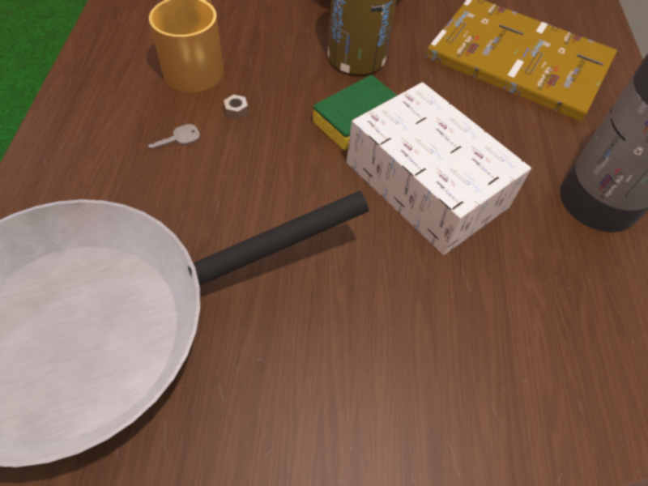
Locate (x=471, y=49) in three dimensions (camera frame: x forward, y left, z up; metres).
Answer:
(0.712, -0.199, 0.260)

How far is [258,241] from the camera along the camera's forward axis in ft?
1.565

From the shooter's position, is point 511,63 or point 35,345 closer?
point 35,345

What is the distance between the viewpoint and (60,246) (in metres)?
0.520

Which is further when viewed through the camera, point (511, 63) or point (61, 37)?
point (61, 37)

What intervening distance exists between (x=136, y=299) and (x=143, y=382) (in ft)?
0.270

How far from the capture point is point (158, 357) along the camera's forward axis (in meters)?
0.467

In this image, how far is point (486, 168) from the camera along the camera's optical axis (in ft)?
1.720

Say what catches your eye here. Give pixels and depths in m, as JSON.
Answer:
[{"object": "nut", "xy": [236, 103], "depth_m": 0.645}, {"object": "box", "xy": [434, 166], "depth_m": 0.523}, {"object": "mug", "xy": [189, 52], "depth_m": 0.612}, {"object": "key", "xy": [180, 136], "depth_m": 0.614}]

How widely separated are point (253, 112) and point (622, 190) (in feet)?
1.356

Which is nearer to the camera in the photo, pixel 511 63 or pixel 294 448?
pixel 294 448

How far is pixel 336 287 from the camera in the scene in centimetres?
51.9

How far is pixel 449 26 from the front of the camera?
29.06 inches

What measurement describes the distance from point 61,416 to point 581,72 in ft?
2.350

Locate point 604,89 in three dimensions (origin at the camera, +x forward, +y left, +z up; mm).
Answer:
(701, -372, 204)

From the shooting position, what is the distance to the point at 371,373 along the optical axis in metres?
0.473

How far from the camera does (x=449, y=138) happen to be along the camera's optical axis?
545 millimetres

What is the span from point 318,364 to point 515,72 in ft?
1.544
